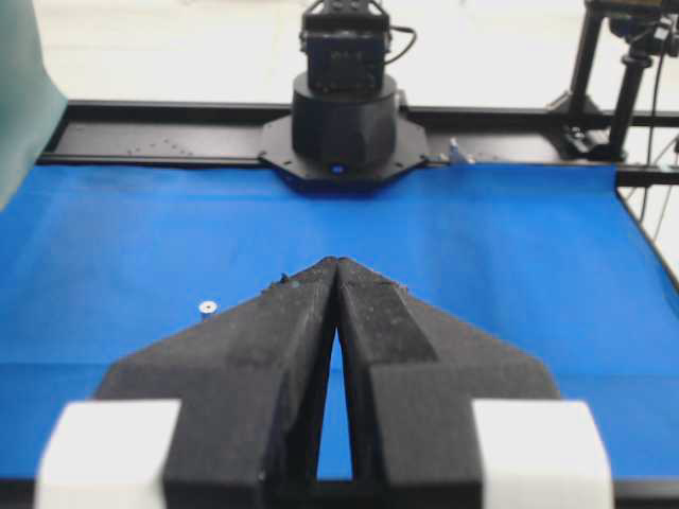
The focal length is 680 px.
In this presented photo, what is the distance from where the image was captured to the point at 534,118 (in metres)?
0.82

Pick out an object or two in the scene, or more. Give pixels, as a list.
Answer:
- shaft (206, 309)
- blue cloth (529, 266)
